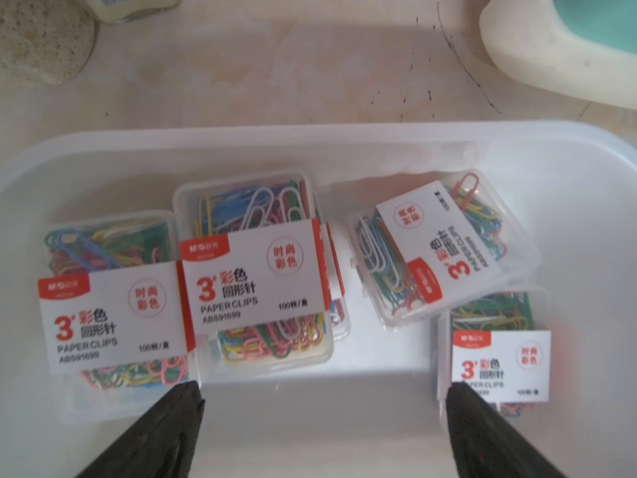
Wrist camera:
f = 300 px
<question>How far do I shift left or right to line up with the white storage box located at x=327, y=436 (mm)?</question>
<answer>6 mm right.</answer>
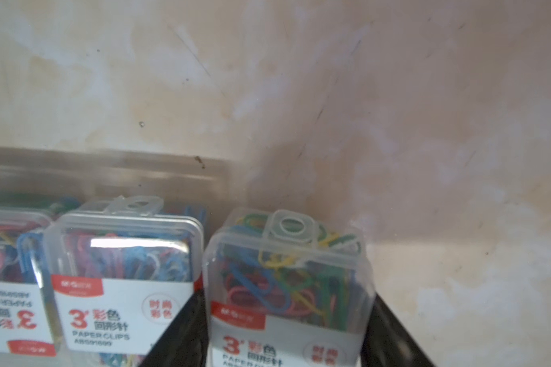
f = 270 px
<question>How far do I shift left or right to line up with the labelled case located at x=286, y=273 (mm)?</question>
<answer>1 mm right.</answer>
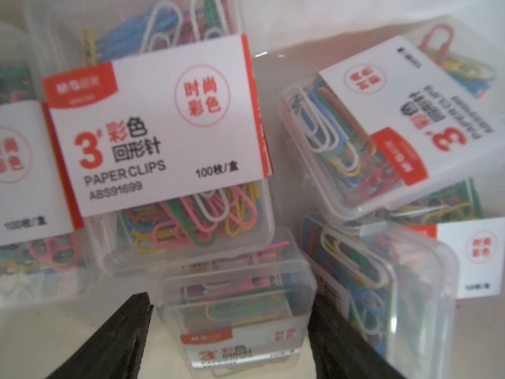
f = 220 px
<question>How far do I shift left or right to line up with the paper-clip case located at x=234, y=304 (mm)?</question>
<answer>4 mm right.</answer>
